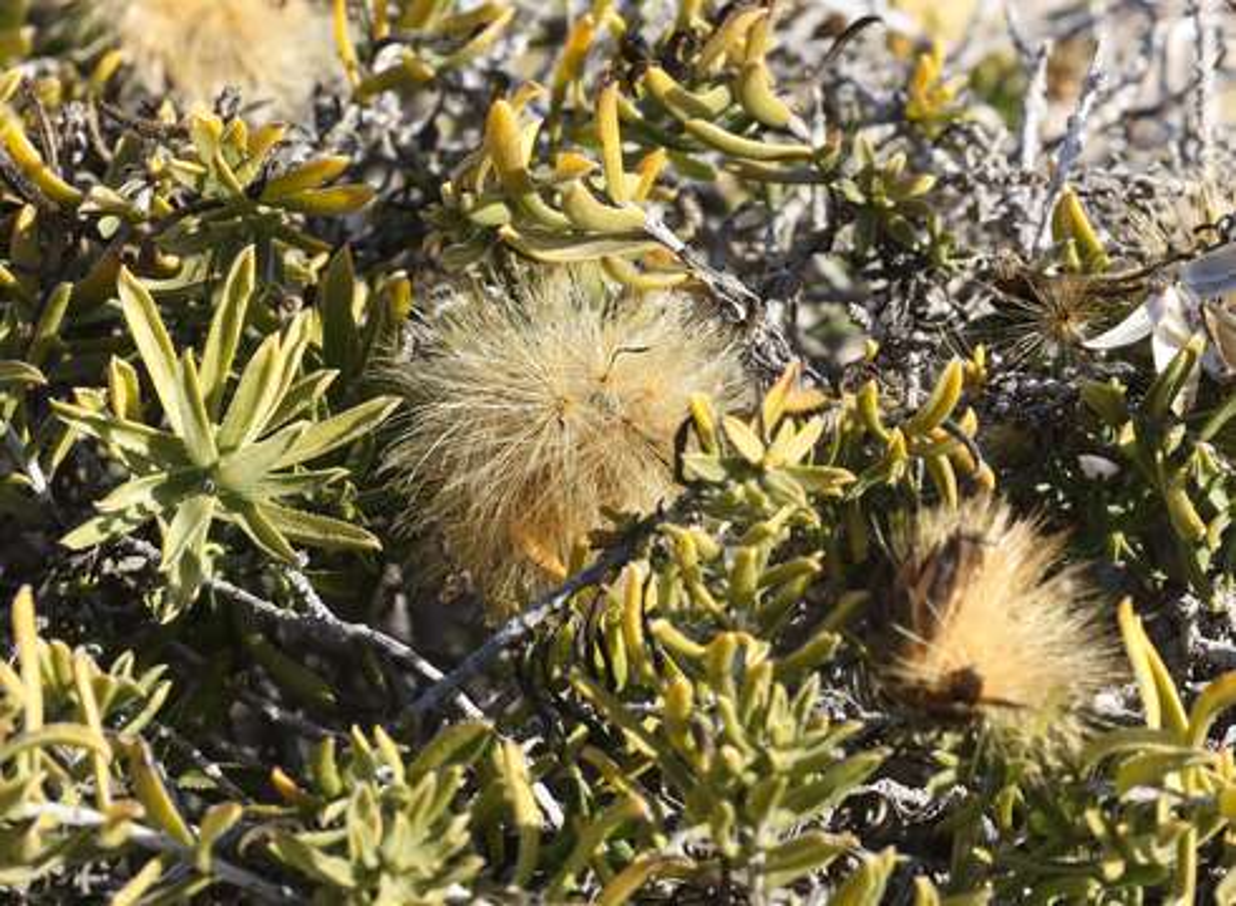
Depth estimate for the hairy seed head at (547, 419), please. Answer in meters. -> 0.248 m
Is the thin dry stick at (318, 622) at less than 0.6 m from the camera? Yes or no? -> Yes
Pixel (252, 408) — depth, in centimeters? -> 23.7 cm
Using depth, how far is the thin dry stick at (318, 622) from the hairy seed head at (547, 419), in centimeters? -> 3.1 cm
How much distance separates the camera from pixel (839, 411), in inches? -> 9.8 in
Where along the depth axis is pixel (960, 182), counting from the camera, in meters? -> 0.308 m
